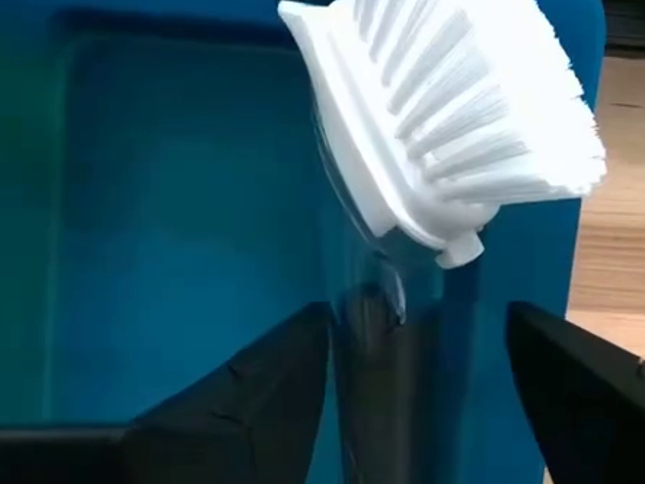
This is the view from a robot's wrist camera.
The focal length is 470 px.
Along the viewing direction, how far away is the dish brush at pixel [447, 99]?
That's 8.5 cm.
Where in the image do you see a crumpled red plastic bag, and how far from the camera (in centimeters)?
This photo doesn't show any crumpled red plastic bag.
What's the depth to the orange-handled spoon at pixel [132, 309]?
The camera can't see the orange-handled spoon from here.
